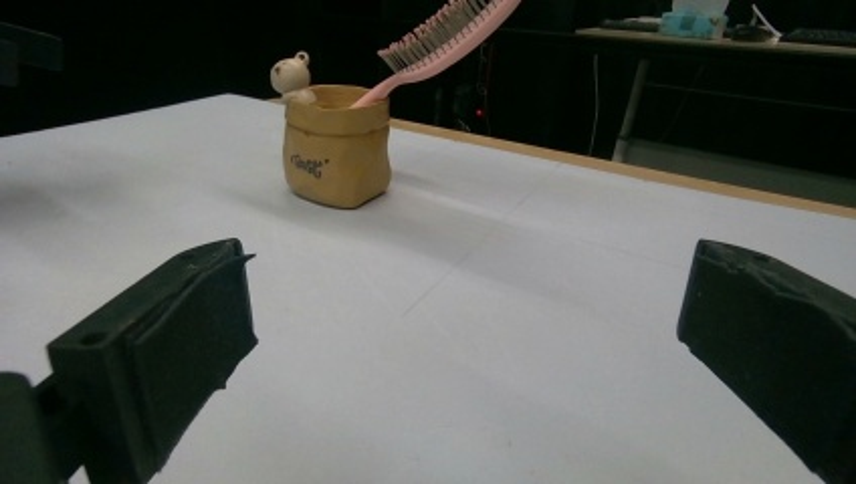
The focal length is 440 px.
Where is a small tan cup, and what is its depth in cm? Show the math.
Pixel: (338, 136)
Edge pixels: (283, 146), (386, 146)
Span in pixels = 386 − 283 = 103 px
True span ≈ 7.7 cm
Depth = focal length × true span / span in pixels = 440 × 7.7 / 103 = 32.9 cm
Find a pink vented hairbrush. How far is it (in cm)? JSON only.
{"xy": [445, 39], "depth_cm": 28.3}
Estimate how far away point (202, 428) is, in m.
0.17
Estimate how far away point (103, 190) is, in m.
0.35
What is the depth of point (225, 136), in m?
0.48
